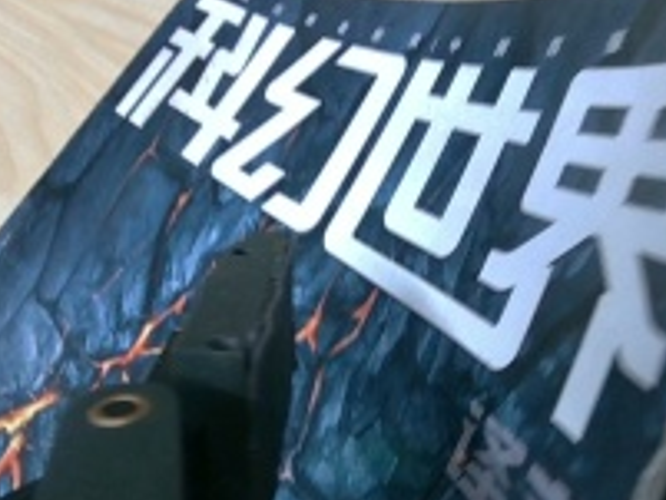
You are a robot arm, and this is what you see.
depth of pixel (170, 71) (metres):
0.197
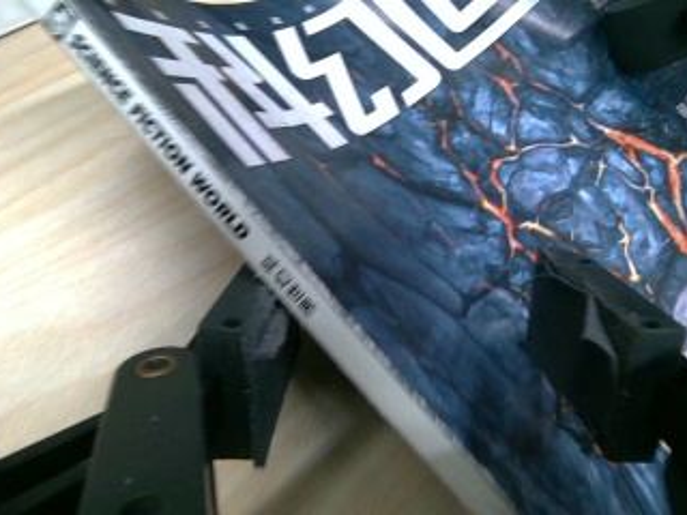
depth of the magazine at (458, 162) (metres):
0.125
